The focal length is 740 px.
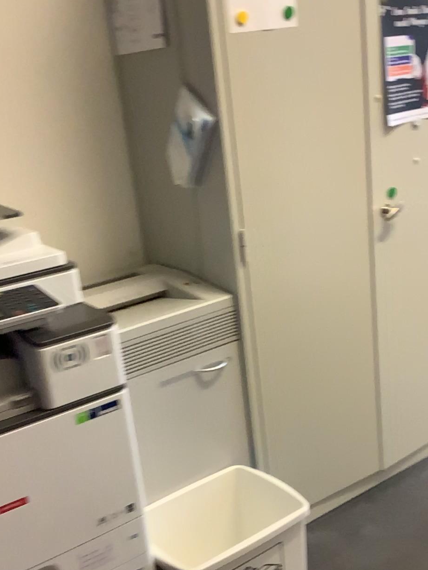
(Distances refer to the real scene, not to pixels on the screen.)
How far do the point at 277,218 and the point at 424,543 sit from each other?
1.07 metres

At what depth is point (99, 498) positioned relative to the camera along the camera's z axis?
5.41 ft

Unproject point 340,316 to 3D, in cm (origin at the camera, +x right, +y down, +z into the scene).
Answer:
(39, 10, 228)

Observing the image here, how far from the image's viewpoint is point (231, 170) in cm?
198

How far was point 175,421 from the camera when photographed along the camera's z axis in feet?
6.60

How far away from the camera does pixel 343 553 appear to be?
218 centimetres

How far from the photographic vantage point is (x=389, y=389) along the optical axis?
8.09 ft

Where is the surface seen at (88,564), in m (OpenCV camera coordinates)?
(-0.28, 0.63, 1.66)

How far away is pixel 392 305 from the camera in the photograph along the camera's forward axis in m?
2.40

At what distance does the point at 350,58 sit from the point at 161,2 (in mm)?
545

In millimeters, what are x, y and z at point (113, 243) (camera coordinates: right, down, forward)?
(-314, -129, 2340)

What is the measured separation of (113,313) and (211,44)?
2.37 ft

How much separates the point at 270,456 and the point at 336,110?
104cm

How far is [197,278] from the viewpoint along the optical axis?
2193 mm

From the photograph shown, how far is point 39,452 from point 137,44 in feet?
3.72

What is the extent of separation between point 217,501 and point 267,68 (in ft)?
3.93

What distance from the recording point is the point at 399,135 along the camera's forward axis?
7.52 ft

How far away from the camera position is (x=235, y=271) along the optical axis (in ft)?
6.69
